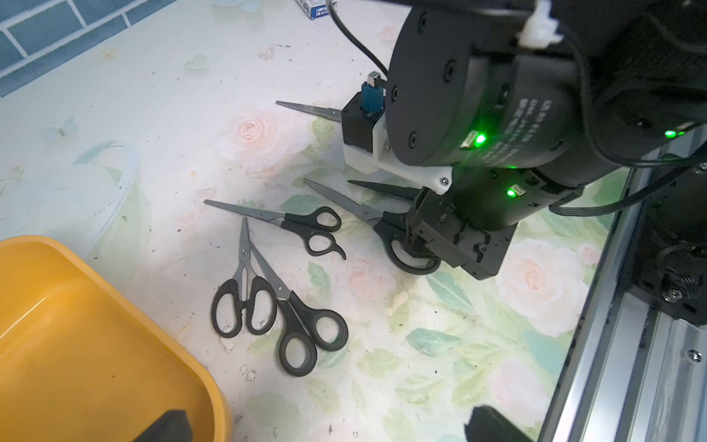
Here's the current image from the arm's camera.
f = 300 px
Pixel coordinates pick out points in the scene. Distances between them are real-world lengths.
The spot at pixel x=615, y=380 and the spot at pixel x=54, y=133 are 632 millimetres apart.
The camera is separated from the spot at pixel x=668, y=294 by 299 millimetres.
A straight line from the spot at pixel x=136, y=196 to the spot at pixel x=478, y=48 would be 340 millimetres long.
